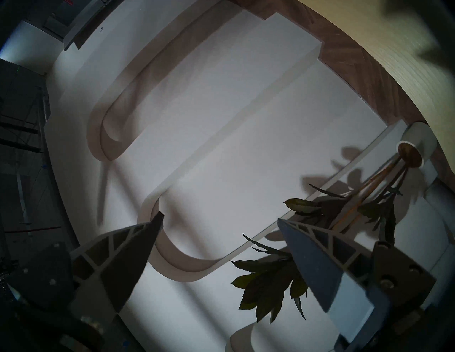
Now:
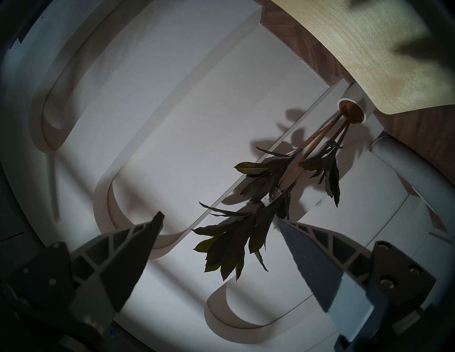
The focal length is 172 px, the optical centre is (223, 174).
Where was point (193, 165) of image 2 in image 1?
[239, 193]
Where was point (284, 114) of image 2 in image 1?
[340, 152]
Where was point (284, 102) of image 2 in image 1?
[340, 139]
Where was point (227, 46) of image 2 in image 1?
[285, 81]
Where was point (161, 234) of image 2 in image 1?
[196, 258]
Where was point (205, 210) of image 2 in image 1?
[245, 242]
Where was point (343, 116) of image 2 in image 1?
[402, 159]
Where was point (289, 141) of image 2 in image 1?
[345, 181]
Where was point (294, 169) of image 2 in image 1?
[349, 212]
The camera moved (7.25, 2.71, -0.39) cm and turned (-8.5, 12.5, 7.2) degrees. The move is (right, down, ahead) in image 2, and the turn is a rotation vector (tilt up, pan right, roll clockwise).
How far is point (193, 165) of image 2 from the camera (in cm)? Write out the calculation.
In image 1: (239, 193)
Lens distortion: small
Corrected for the turn = (239, 193) rotated by (8.5, -12.5, -7.2) degrees = (202, 168)
Disparity in x = 202 − 193 = 9 px, too small to triangulate
Depth by eye ≈ 141.6 cm
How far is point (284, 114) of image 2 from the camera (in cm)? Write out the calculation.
In image 1: (340, 152)
Lens distortion: too large to triangulate
Depth by eye ≈ 133.6 cm
